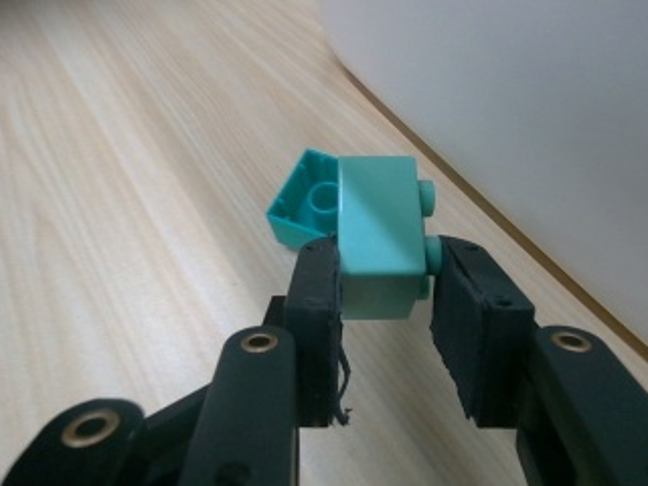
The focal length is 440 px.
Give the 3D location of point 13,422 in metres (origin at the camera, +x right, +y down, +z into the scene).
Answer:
(-0.102, 0.059, 0.150)

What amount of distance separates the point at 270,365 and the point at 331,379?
0.049 feet

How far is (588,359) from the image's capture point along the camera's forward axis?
0.064m

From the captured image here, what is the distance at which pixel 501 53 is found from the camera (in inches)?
4.25

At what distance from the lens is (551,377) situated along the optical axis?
0.062 meters

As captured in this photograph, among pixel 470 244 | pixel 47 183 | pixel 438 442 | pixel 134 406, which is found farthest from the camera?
pixel 47 183

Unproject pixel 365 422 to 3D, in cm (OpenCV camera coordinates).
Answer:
(1.3, 5.5, 13.6)

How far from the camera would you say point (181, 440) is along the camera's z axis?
0.066 m

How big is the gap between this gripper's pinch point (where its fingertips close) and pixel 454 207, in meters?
0.070

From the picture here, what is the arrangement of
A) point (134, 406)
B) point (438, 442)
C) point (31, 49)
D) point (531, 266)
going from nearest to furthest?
point (134, 406) < point (438, 442) < point (531, 266) < point (31, 49)

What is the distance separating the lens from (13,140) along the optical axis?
21.5 centimetres

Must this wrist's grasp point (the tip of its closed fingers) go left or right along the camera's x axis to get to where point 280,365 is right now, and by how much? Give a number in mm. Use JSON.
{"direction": "left", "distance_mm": 22}

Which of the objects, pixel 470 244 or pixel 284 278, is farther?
pixel 284 278

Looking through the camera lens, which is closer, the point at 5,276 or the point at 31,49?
the point at 5,276

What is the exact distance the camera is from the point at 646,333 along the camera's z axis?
119 millimetres

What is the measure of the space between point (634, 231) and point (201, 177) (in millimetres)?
158

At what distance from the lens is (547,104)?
0.339 feet

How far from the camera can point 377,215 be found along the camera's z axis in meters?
0.101

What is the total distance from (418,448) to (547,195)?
0.084 m

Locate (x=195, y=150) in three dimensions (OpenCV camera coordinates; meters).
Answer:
(-0.057, -0.041, 0.199)

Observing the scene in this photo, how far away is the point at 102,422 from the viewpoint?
6.0 cm

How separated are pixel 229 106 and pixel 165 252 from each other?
7.9 centimetres

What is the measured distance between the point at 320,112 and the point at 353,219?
0.375ft

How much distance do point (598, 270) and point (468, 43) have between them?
0.074m

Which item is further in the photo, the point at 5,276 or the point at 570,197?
the point at 5,276

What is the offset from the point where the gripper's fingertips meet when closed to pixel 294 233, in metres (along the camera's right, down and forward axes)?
(-0.025, -0.010, 0.044)

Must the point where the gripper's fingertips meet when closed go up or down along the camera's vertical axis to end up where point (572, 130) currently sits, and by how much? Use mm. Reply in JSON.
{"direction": "up", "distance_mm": 33}
